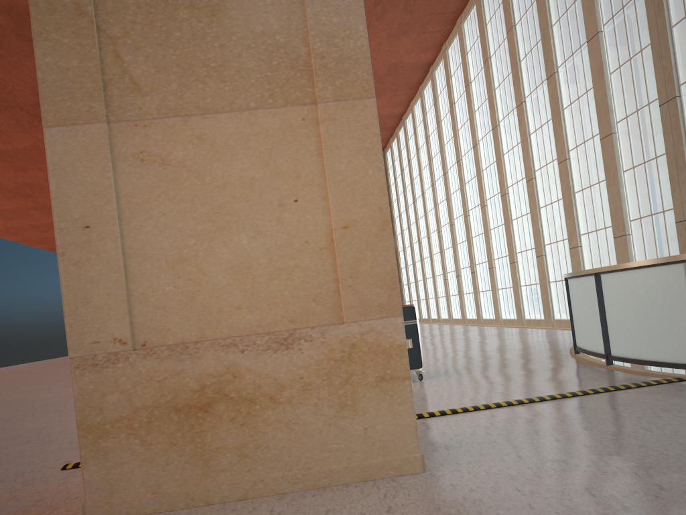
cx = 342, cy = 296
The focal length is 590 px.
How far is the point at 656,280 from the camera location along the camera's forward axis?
8.88 meters

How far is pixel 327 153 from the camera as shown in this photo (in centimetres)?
552

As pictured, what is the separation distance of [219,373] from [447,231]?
37.8 meters

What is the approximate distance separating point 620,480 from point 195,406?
11.7 feet

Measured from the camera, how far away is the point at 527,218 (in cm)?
2812

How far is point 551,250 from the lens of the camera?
2616 centimetres

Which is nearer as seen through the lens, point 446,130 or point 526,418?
point 526,418

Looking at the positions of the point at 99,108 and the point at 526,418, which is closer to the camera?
the point at 99,108

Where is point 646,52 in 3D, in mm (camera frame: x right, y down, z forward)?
(9283, -7441, 18114)

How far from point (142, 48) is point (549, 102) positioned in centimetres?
2228

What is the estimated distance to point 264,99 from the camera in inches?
217

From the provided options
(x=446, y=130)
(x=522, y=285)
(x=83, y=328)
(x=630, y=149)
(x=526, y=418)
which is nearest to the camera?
(x=83, y=328)

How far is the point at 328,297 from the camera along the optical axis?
18.1 ft

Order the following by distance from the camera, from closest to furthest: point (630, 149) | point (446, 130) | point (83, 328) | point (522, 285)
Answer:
1. point (83, 328)
2. point (630, 149)
3. point (522, 285)
4. point (446, 130)

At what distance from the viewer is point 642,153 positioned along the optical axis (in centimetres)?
1885

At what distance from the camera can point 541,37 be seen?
24337 mm

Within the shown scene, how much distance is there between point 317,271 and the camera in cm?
550

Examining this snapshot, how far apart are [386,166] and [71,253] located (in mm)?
56647

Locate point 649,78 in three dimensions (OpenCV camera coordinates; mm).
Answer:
(9381, -6654, 18146)

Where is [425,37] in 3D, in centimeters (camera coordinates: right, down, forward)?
(499, -1562, 3576)

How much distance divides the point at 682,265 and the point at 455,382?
168 inches

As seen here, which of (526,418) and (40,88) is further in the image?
(526,418)

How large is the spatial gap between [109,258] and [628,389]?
6885 mm
